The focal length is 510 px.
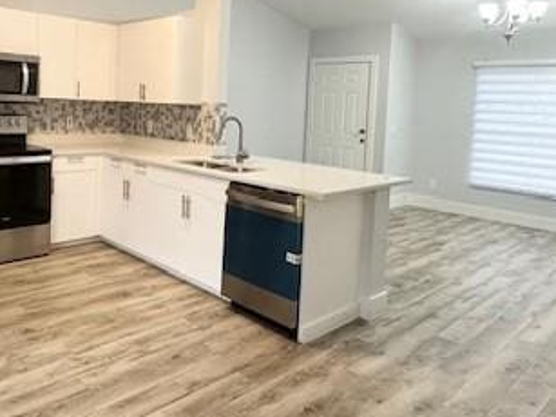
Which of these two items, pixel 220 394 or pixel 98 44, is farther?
pixel 98 44

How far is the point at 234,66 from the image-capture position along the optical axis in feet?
20.7

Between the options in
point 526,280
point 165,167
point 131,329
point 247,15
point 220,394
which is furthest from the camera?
point 247,15

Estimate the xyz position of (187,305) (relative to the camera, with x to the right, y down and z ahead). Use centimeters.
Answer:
(-62, 62, 346)

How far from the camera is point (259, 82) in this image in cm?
673

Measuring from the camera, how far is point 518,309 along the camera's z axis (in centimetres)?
402

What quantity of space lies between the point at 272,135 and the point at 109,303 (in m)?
4.21

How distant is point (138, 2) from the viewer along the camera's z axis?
5024mm

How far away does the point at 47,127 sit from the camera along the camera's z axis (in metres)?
4.58

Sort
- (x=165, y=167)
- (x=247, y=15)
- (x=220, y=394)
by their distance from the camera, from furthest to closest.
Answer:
(x=247, y=15)
(x=165, y=167)
(x=220, y=394)

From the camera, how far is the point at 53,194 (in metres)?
4.09

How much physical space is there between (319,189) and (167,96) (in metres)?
1.97

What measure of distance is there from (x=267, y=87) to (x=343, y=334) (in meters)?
4.30

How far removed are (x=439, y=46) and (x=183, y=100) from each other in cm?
433

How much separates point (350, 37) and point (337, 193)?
15.4 feet

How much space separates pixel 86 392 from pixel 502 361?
7.35 ft

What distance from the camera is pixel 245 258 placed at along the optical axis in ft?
10.9

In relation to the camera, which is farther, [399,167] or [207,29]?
[399,167]

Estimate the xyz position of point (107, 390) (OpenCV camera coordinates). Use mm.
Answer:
(-805, 827, 2439)

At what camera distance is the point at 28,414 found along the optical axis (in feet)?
7.23

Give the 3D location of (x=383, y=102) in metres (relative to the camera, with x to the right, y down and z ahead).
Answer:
(1.32, -1.41, 6.78)

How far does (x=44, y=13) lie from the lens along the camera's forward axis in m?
4.16

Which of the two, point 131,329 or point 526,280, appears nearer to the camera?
point 131,329
